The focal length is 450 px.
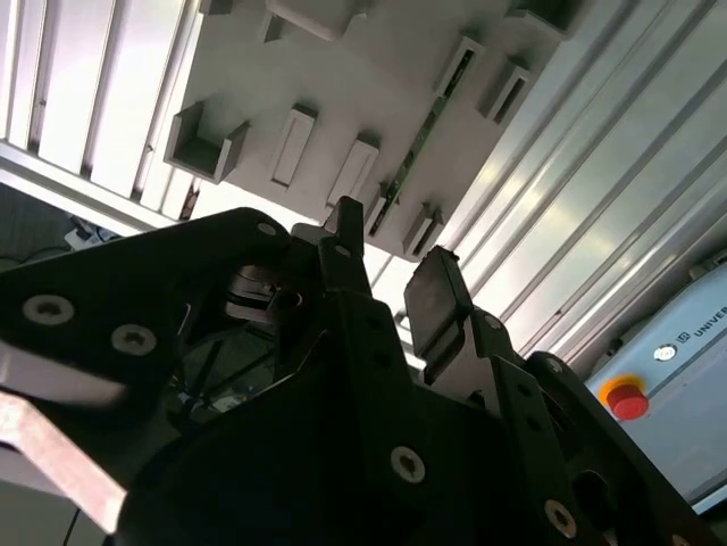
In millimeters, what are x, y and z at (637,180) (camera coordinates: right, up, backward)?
(202, 66, -326)

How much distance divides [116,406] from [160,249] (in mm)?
33

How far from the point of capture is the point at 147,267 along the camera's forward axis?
81 millimetres

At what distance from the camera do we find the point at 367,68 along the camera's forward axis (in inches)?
11.34

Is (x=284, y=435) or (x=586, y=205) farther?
(x=586, y=205)

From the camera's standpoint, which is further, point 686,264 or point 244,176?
point 686,264

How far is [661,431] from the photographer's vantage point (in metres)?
0.412

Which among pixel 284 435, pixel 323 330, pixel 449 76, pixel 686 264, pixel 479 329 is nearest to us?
pixel 284 435

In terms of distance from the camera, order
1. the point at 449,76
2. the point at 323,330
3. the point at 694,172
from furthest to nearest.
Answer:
the point at 694,172, the point at 449,76, the point at 323,330

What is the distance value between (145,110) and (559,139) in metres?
0.292

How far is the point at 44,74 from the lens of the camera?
12.10 inches

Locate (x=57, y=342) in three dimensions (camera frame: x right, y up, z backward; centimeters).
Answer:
(-4.2, -1.0, -6.1)

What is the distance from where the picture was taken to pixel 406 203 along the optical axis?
334 millimetres

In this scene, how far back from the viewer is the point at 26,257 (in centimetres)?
136.8

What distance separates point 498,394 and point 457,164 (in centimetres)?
25.3

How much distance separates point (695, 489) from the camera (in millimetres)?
456

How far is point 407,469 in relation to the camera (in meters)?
0.063

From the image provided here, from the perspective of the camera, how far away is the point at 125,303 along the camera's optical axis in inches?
2.84

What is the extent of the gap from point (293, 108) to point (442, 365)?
236 millimetres

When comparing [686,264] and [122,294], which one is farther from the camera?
[686,264]

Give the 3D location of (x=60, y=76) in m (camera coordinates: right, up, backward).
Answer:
(-0.207, 0.133, -0.306)

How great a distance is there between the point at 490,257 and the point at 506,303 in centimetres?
4.8

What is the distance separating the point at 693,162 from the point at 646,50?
90mm
